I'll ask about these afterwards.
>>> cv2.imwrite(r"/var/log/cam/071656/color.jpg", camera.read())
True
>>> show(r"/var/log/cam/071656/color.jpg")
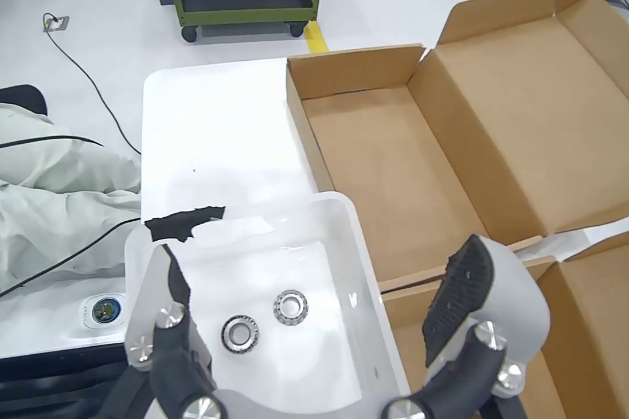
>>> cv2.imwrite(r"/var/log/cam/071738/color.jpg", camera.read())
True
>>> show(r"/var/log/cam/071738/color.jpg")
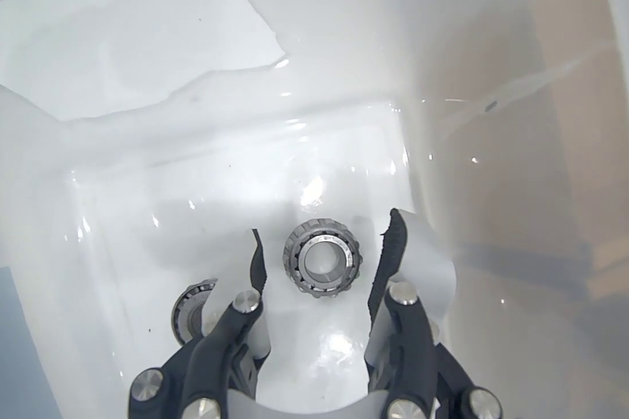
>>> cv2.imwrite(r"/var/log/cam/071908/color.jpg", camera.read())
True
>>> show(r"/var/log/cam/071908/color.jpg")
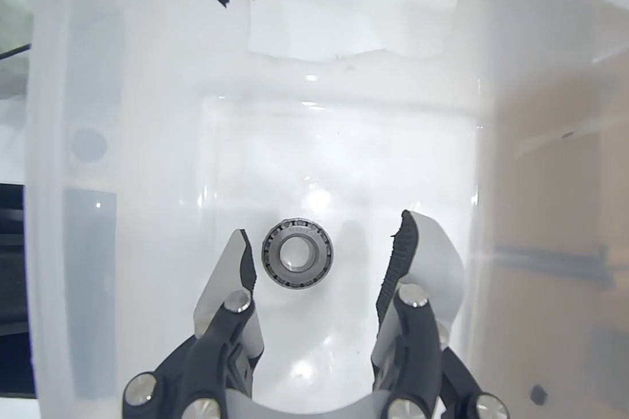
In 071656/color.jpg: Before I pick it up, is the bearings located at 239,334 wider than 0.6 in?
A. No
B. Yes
B
